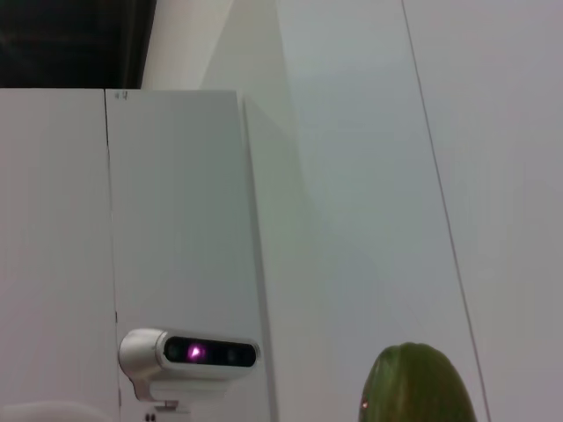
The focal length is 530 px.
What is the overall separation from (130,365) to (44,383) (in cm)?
97.3

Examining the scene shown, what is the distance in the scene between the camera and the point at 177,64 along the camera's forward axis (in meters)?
2.208

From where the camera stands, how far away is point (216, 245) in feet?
4.694

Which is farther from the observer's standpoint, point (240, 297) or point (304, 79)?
point (240, 297)

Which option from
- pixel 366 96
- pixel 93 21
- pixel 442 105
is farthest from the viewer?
pixel 93 21

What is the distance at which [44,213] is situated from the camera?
52.88 inches

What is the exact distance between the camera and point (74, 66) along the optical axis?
12.301 feet

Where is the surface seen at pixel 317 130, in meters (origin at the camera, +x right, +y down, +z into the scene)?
(0.058, -0.161, 1.034)

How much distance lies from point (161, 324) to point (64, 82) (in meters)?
3.069

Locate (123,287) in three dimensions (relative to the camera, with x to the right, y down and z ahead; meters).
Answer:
(-0.415, 0.190, 1.357)

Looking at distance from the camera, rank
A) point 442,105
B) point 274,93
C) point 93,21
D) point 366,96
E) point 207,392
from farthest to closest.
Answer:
point 93,21 > point 274,93 > point 366,96 > point 442,105 > point 207,392

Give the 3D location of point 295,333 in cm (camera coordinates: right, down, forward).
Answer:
(1.8, 27.8, 122.7)

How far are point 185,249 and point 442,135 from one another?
87.9cm

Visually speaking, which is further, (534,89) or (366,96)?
(366,96)

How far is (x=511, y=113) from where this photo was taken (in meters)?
0.587

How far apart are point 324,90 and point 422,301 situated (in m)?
0.444

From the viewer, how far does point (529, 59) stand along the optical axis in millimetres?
562

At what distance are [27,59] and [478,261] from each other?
3885mm

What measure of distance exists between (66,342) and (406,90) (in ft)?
3.340

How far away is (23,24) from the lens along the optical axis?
3.537 meters

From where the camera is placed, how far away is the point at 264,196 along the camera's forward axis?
136.3 cm

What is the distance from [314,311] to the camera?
111.2cm
